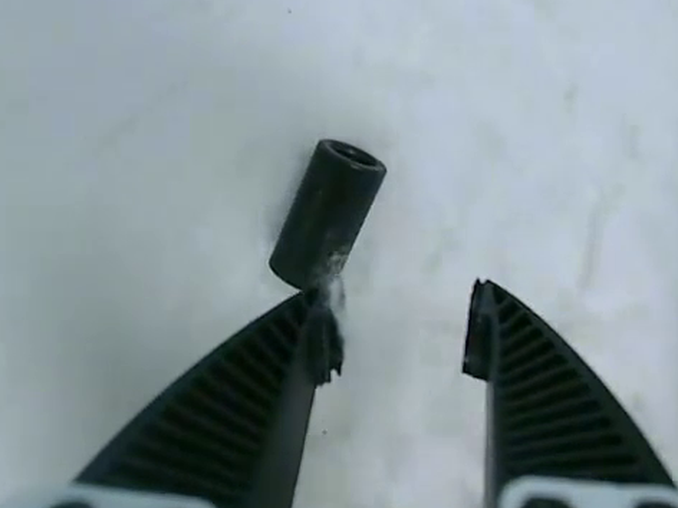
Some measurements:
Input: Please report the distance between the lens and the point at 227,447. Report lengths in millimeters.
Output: Somewhere near 94 millimeters.
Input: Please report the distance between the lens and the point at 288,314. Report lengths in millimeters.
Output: Somewhere near 125 millimeters.
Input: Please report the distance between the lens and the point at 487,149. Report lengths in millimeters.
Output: Somewhere near 152 millimeters.
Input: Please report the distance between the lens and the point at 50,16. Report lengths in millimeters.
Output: Somewhere near 169 millimeters.
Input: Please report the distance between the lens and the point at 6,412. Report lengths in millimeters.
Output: Somewhere near 203 millimeters.
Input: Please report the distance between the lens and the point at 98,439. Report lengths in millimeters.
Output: Somewhere near 198 millimeters.
